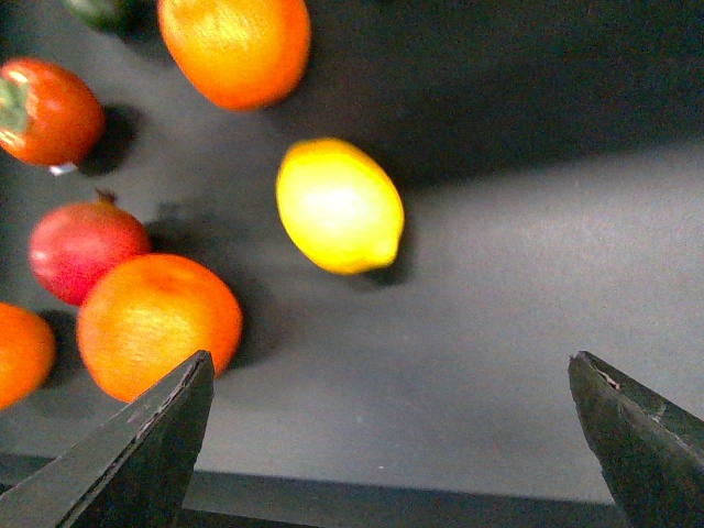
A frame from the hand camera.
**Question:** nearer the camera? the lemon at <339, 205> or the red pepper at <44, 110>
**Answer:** The lemon.

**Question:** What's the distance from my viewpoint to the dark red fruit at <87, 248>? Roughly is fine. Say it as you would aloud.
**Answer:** Twenty-nine centimetres.

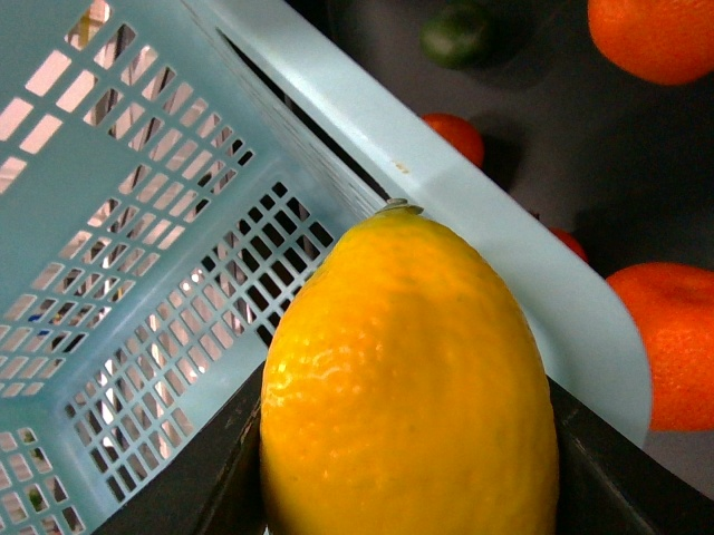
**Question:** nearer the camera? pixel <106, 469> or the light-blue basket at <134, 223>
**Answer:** The light-blue basket at <134, 223>.

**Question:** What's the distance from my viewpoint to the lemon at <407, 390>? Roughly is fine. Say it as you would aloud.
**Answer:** Six centimetres.

